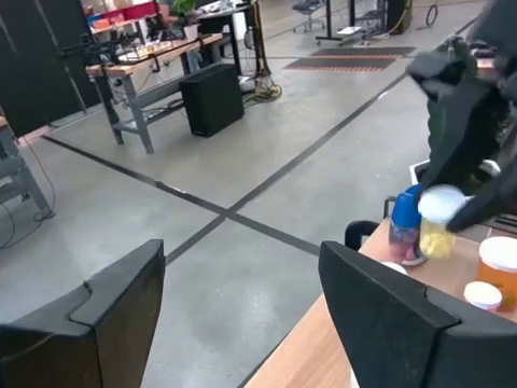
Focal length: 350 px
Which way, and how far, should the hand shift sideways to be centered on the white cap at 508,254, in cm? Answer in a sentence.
That's 27.1 centimetres right.
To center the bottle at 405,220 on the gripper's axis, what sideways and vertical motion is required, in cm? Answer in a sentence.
Shift 20.1 centimetres right and 10.3 centimetres down.
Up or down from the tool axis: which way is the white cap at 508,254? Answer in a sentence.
It's down.
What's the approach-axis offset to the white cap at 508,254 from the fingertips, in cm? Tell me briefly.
19.8 centimetres along the approach axis.
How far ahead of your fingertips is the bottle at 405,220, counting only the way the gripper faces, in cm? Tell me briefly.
Approx. 26.4 centimetres.
